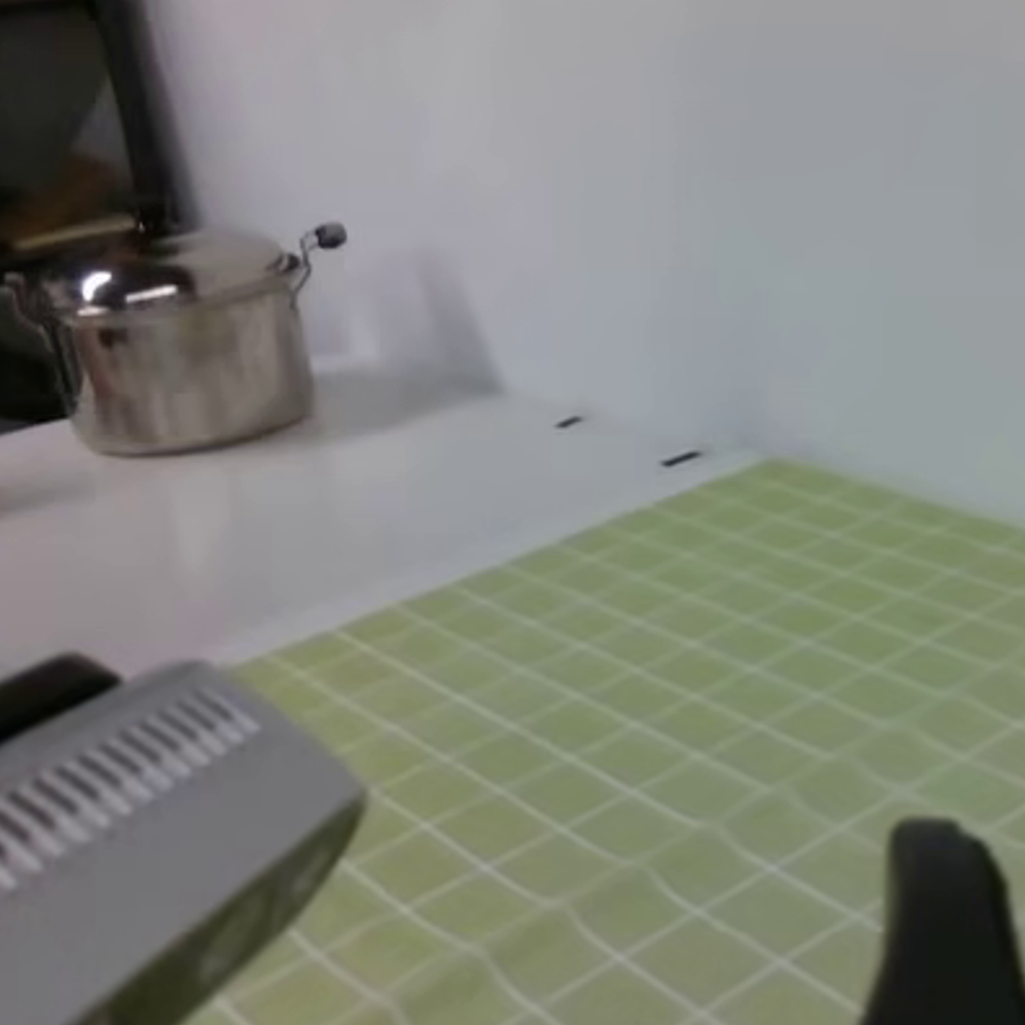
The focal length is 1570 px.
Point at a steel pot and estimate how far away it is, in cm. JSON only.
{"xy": [179, 350], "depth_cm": 121.6}
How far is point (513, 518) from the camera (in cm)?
106.1
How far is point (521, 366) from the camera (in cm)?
133.7
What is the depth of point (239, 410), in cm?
125.8
